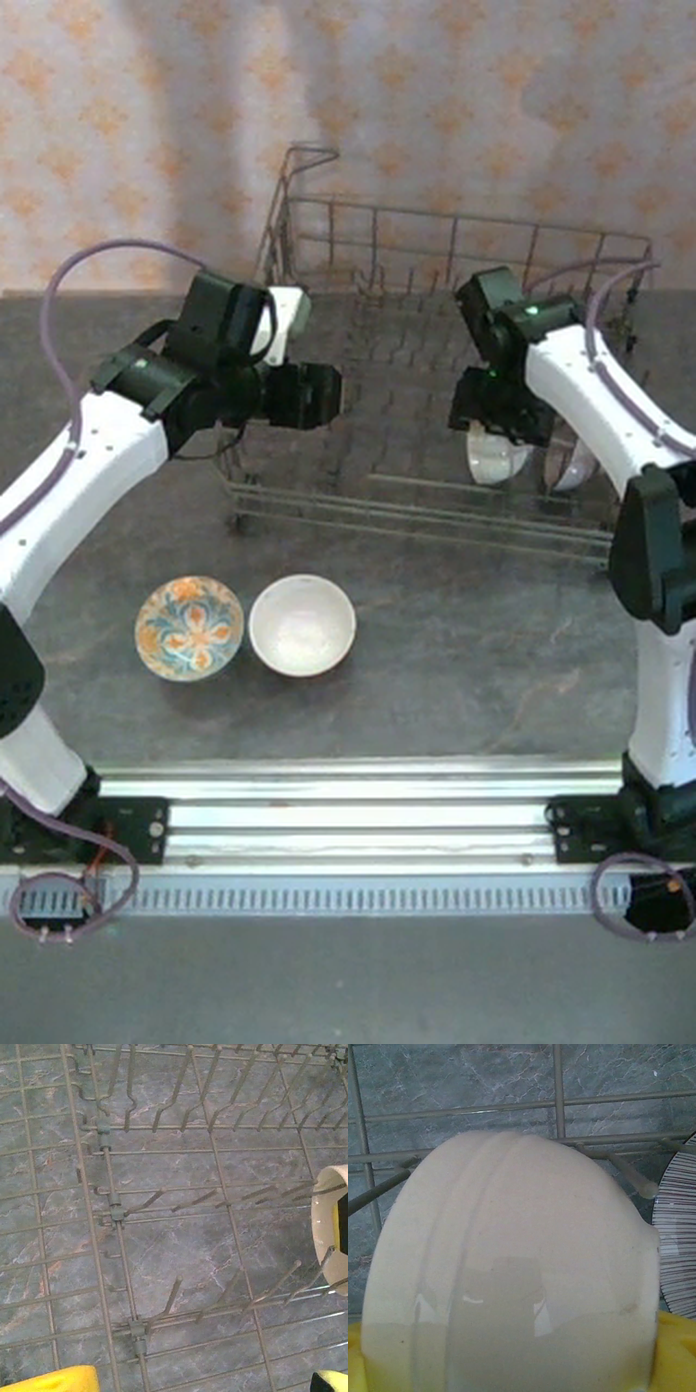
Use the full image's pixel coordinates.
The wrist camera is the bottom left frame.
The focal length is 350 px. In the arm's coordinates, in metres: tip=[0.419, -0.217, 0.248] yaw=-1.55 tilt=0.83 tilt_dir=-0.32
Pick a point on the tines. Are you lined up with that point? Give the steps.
Tines: at (174, 1296)
Where the gripper would land if lowered straight down: (122, 1382)
Gap right in the picture ≈ 0.049 m
Gap up in the picture ≈ 0.076 m
Picture right, in the arm's axes = (cos(yaw), sin(yaw)) = (cos(-1.55), sin(-1.55)) = (0.021, -1.000)
Picture up, in the arm's axes = (-sin(yaw), cos(yaw)) = (1.000, 0.021)
Move = gap right · picture right + gap up · picture up = 0.049 · (0.021, -1.000) + 0.076 · (1.000, 0.021) = (0.077, -0.047) m
Target = tip + move = (0.419, -0.217) + (0.077, -0.047) = (0.496, -0.264) m
Length of the move = √(0.077² + (-0.047)²) = 0.090 m
Lined up (within 0.02 m)? 0.090 ≥ 0.02, so no
